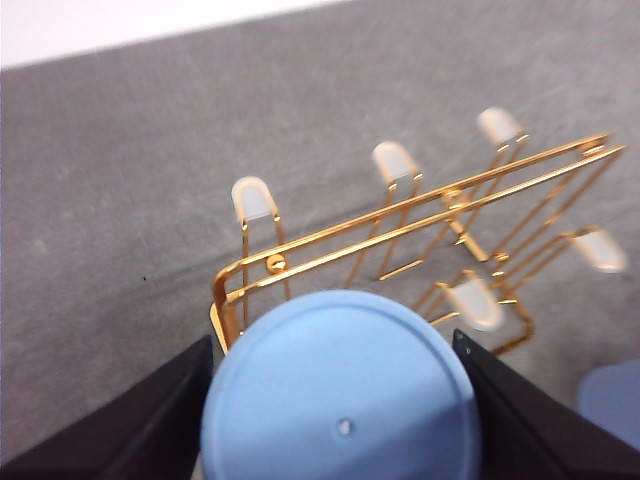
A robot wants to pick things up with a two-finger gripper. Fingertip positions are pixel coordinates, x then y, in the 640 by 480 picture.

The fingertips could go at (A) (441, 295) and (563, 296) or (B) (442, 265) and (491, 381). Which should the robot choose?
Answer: B

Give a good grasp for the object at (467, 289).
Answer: [[387, 325], [516, 325]]

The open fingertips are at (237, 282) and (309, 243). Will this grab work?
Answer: No

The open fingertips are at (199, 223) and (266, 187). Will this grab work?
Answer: No

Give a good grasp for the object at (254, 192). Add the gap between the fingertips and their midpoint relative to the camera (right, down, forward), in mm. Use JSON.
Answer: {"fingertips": [[219, 231], [295, 226]], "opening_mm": 43, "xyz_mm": [-44, -6, 263]}

